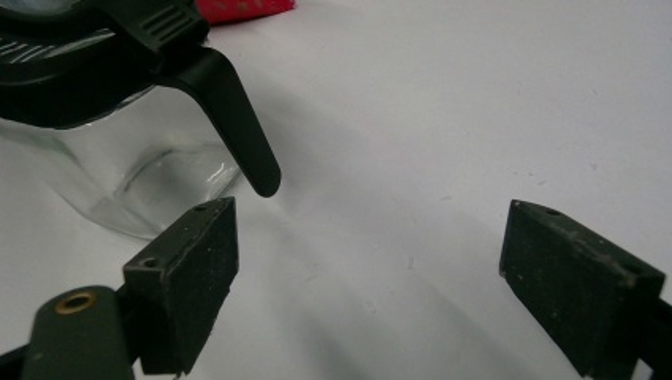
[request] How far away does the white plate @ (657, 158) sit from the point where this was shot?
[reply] I don't see the white plate anywhere in the frame.
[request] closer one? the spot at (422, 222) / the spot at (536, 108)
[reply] Should be the spot at (422, 222).
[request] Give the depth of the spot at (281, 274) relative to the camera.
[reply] The camera is 0.139 metres from the spot at (281, 274).
